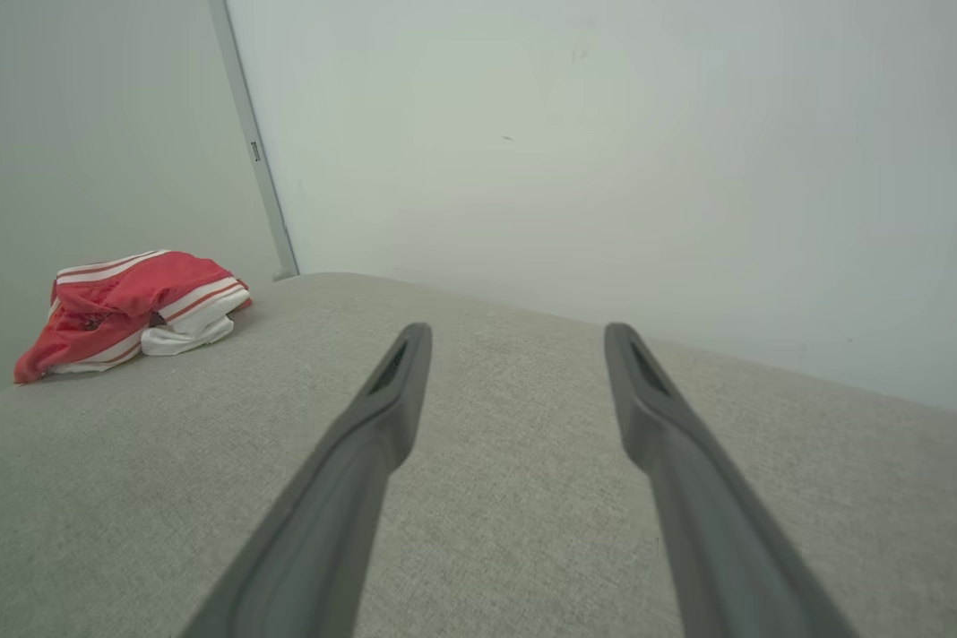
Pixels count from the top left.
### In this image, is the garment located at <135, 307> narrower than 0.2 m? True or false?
True.

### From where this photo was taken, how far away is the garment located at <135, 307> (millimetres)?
376 mm.

